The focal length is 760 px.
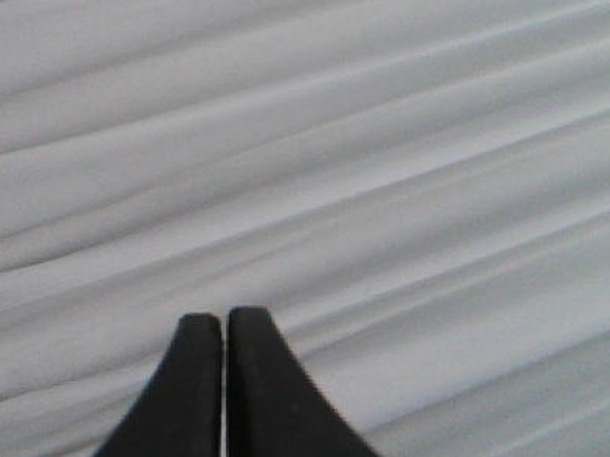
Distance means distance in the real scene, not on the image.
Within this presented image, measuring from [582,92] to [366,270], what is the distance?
323 millimetres

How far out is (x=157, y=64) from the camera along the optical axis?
2.480 ft

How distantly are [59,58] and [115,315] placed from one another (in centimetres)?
27.1

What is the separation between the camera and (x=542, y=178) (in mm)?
923

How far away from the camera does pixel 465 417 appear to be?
0.952 meters

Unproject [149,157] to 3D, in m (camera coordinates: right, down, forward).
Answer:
(-0.158, -0.072, 0.771)

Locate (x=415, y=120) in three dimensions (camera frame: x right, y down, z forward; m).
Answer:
(0.121, -0.120, 0.862)

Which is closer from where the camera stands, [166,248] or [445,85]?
[166,248]

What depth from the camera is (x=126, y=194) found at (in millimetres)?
776

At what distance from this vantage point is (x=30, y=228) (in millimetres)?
758

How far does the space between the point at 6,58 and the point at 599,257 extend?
70.7cm

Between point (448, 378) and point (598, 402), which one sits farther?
point (598, 402)

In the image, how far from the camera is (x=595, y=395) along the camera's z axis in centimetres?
100.3

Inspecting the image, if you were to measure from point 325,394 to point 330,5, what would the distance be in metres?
0.442

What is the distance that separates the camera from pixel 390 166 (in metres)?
0.861

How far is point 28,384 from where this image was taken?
0.785 meters

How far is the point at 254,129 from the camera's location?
80.1 centimetres

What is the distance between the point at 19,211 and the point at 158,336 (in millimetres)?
213

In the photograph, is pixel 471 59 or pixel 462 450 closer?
pixel 471 59

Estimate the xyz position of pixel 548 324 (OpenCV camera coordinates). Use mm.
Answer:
(283, 111, 960)

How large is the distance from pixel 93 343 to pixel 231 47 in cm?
34.0

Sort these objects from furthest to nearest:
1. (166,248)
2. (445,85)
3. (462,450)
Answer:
(462,450), (445,85), (166,248)

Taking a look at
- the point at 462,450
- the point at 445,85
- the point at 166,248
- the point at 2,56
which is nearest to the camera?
the point at 2,56
